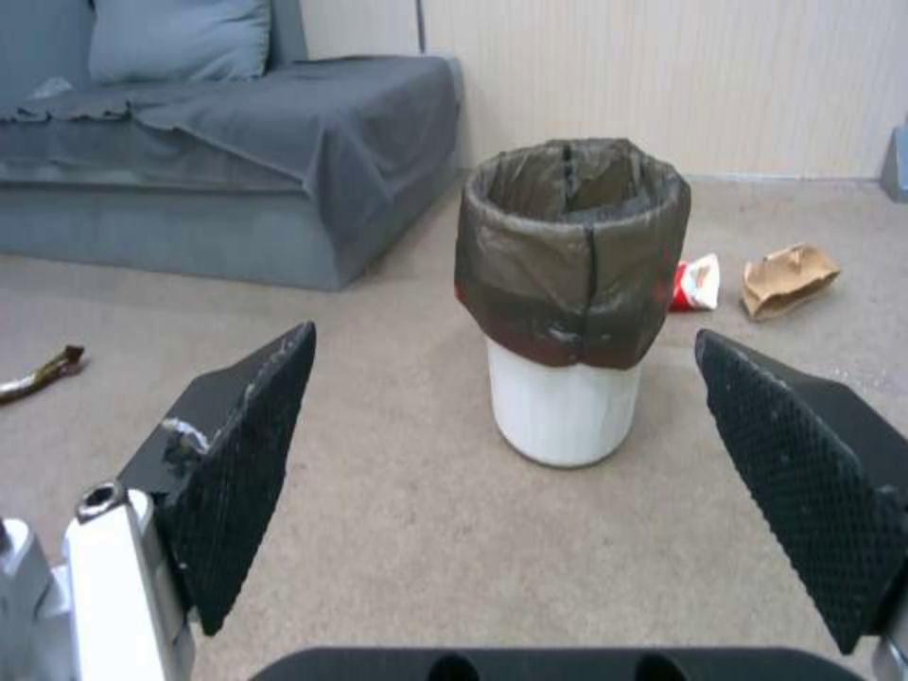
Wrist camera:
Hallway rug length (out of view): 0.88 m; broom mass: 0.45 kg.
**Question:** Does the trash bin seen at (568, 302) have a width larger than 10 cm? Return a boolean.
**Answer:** True

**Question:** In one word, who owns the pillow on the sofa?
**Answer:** Unknown

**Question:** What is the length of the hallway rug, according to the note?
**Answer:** It is 0.88 m.

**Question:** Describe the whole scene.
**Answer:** A robot gripper with black textured fingers is open over a beige floor, with a lined white container standing ahead of it. A few pieces of litter lie around on the floor. A grey-blue sofa with a pillow stands at the back left, against a pale wall.

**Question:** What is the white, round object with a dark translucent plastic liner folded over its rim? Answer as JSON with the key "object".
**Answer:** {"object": "trash bin"}

